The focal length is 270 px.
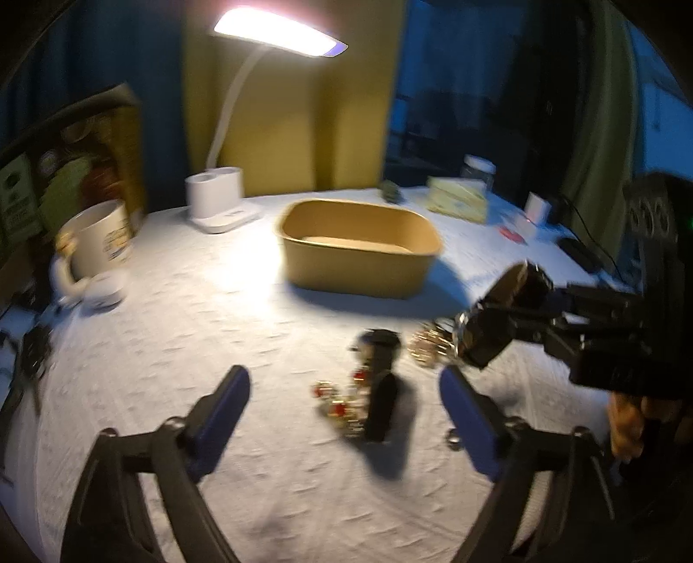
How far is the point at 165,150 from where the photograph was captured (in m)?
0.364

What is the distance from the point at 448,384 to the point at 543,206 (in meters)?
0.536

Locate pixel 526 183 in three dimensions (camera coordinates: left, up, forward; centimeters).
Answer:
(-82.0, 50.1, 90.2)

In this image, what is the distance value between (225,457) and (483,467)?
141 millimetres

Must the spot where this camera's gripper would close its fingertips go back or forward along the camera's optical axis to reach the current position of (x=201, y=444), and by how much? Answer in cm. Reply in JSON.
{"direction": "back", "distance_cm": 6.9}

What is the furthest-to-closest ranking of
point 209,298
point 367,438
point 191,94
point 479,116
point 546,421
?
point 479,116 → point 191,94 → point 209,298 → point 546,421 → point 367,438

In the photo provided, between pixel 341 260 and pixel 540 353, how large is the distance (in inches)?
8.91

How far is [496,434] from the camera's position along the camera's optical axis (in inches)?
2.41

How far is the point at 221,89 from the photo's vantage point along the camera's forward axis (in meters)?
0.308

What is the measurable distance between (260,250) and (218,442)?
10.68 inches

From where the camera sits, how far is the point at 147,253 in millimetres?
291

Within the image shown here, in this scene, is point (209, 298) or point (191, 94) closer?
point (209, 298)

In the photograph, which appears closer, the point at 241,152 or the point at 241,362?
the point at 241,362

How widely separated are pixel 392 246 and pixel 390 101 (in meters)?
0.310

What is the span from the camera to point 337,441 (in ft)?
0.493

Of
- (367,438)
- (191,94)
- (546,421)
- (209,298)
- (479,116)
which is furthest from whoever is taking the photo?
(479,116)

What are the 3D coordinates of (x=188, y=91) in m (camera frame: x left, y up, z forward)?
(0.275, 0.363, 0.306)

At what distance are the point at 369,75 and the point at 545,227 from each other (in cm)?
47.4

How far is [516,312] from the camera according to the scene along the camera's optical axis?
4.86 inches

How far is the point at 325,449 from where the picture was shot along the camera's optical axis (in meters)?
0.145

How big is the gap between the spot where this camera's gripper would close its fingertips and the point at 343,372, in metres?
0.067

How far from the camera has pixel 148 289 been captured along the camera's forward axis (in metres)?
0.236

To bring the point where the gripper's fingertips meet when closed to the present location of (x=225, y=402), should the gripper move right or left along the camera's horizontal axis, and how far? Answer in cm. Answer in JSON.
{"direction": "left", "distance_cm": 4.1}

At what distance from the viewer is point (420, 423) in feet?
0.536

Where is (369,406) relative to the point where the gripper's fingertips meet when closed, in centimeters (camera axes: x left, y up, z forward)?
(-1.5, -2.7, 0.8)

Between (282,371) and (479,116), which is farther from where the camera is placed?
(479,116)

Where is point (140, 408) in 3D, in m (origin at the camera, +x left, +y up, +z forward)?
(0.146, -0.082, 0.139)
